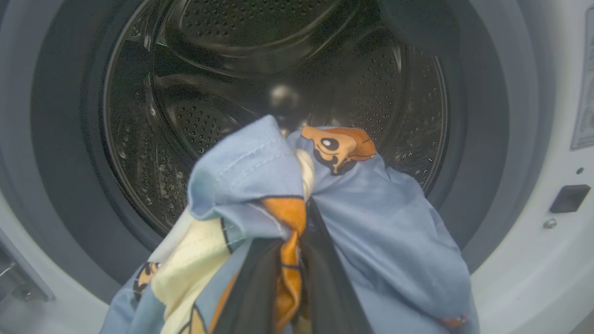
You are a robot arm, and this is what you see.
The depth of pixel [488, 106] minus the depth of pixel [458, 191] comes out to -3.8 cm.
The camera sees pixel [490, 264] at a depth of 17.2 cm.
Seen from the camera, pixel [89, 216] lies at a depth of 17.1 cm.
